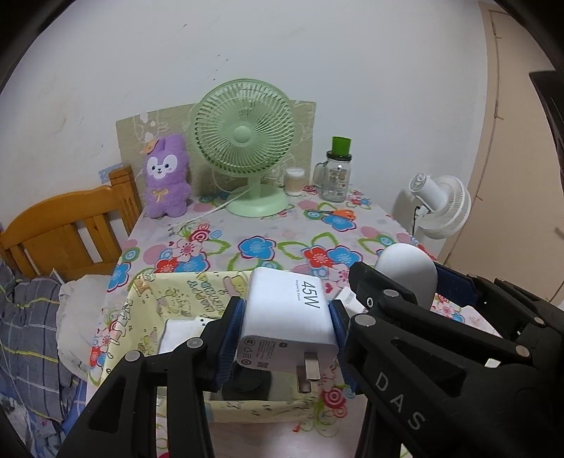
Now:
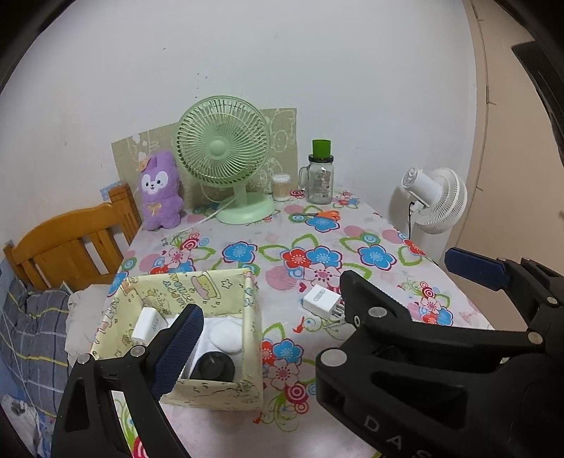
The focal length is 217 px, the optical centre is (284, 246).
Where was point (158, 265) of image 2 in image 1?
[166, 257]
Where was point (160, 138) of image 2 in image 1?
[170, 119]
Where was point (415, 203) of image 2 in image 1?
[420, 207]
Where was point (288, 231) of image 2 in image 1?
[306, 228]
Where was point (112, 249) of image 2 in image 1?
[108, 236]
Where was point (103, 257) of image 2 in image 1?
[97, 244]
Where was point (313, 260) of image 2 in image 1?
[335, 260]
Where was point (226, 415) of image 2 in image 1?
[263, 426]
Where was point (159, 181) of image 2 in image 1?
[167, 166]
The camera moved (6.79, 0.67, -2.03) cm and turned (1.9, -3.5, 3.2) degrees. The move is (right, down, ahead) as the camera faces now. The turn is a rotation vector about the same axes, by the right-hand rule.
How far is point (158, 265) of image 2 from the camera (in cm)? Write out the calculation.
In image 1: (166, 257)
Lens distortion: too large to triangulate
Depth by eye ≈ 42.8 cm
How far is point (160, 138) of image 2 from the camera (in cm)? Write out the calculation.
In image 1: (170, 119)
Lens distortion: too large to triangulate
Depth by eye ≈ 51.0 cm
